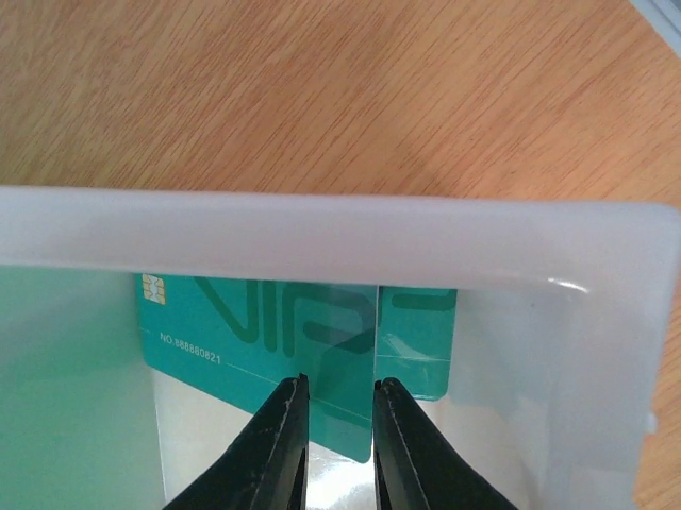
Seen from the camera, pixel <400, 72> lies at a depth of 115 millimetres.
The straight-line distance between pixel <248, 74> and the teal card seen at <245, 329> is 73 millimetres.
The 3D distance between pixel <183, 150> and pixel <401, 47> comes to 70 millimetres.
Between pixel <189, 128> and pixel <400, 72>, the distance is 64 millimetres.
